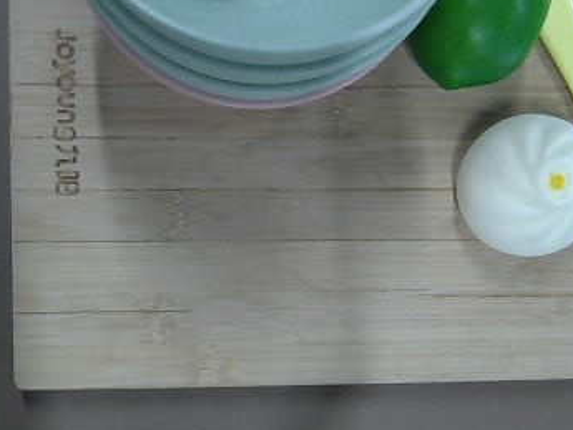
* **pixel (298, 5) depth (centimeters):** 28
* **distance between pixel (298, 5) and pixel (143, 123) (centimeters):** 9
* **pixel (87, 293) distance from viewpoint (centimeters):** 32
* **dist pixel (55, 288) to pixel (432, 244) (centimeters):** 17
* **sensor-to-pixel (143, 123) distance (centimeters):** 33
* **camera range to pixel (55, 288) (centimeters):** 32
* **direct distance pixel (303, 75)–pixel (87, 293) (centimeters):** 14
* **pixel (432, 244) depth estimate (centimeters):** 35
